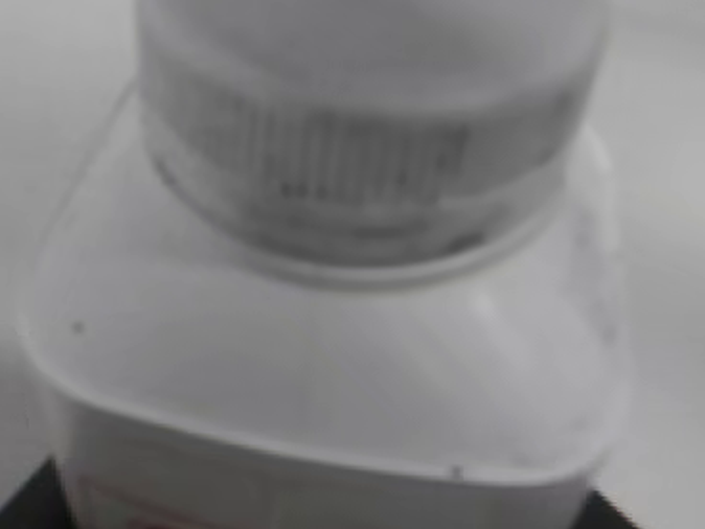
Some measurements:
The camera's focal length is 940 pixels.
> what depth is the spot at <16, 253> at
19.0 cm.
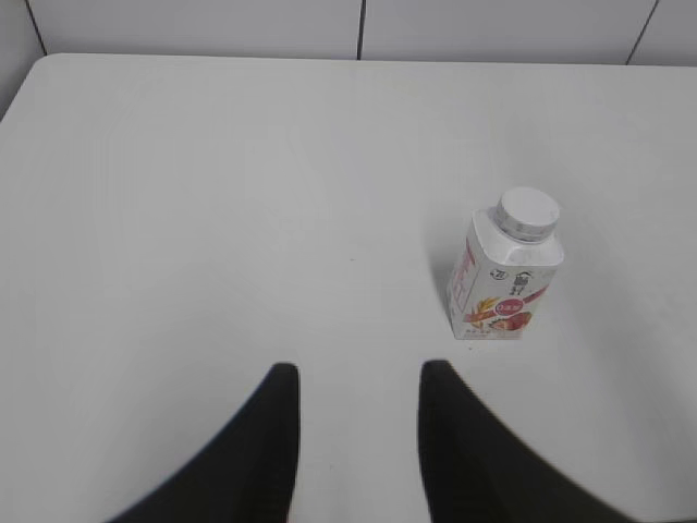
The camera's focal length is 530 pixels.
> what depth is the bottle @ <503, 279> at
35.6 cm.
